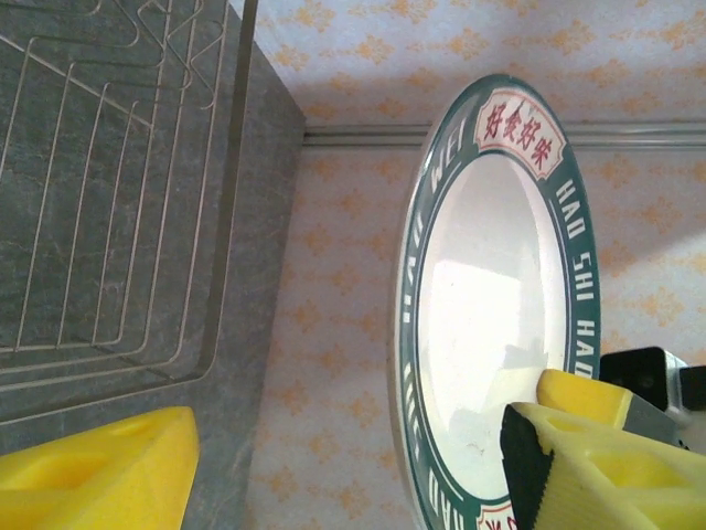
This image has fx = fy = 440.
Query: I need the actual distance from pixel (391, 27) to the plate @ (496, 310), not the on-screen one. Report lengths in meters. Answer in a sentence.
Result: Pixel (391, 27) and the plate @ (496, 310) are 0.486 m apart.
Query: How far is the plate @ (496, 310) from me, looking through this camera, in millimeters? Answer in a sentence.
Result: The range from the camera to the plate @ (496, 310) is 182 mm.
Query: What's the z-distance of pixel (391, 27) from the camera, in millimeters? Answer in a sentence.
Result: The depth of pixel (391, 27) is 547 mm.
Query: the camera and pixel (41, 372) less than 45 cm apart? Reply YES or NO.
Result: YES.
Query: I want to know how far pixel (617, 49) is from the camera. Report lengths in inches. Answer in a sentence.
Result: Along the camera's viewing axis, pixel (617, 49) is 20.9 in out.
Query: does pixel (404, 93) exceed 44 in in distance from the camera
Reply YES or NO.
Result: NO.
